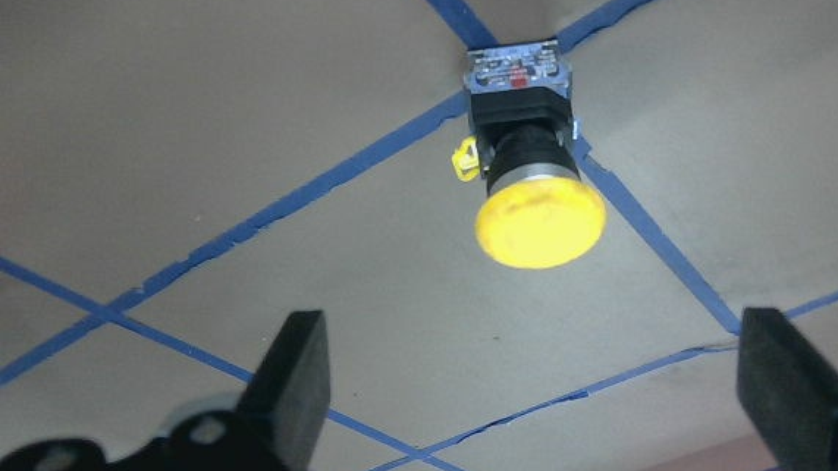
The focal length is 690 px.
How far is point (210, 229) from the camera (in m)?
0.30
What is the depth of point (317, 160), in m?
0.27
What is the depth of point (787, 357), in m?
0.12
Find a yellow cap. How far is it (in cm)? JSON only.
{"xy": [539, 223], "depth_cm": 19.7}
